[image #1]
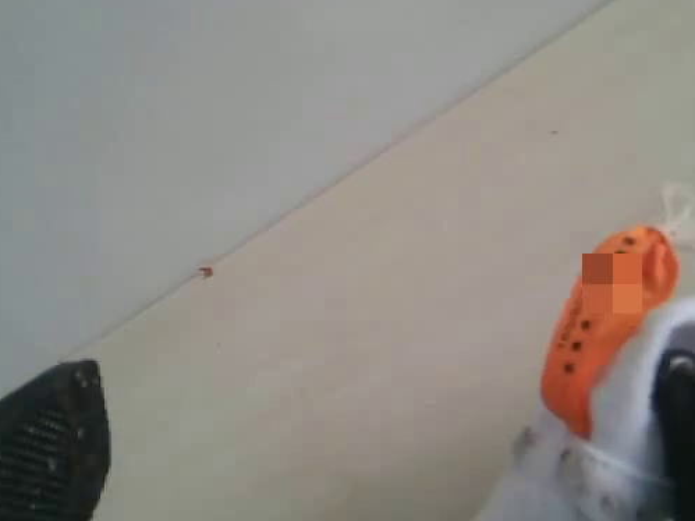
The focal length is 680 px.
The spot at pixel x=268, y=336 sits 338 mm from the camera.
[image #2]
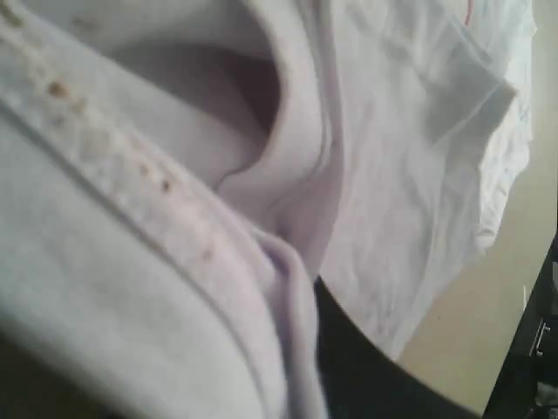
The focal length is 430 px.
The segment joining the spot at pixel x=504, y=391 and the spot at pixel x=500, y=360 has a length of 72 mm.
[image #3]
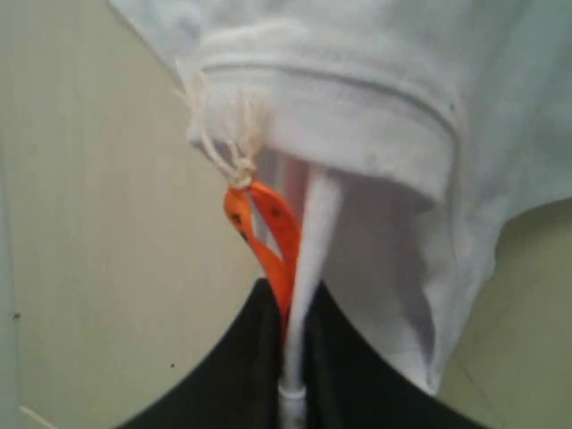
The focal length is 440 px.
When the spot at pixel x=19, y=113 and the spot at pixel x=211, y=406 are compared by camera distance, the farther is the spot at pixel x=19, y=113.
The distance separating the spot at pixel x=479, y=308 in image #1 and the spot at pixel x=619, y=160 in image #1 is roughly 79 mm.
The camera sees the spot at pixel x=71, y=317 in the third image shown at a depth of 433 mm.
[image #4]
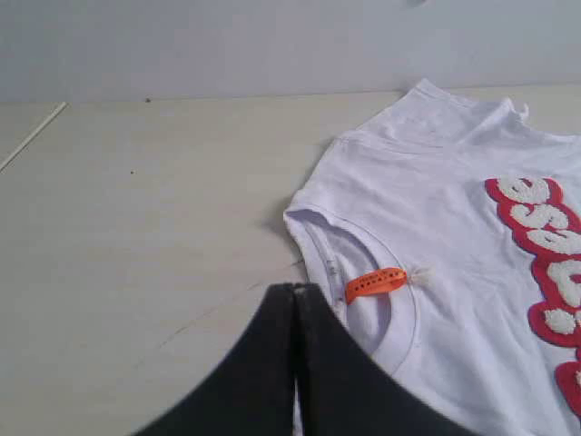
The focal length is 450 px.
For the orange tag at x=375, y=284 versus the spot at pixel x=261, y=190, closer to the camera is the orange tag at x=375, y=284.
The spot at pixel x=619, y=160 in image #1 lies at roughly 263 mm from the camera.
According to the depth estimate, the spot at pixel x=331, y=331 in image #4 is 90 mm from the camera.
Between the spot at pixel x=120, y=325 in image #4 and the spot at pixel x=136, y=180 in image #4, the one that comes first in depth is the spot at pixel x=120, y=325 in image #4.
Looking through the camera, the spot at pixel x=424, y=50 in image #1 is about 299 mm away.
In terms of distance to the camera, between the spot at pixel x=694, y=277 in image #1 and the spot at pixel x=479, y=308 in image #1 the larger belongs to the spot at pixel x=479, y=308 in image #1.
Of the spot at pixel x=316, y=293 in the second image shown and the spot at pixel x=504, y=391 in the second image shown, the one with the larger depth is the spot at pixel x=504, y=391 in the second image shown.
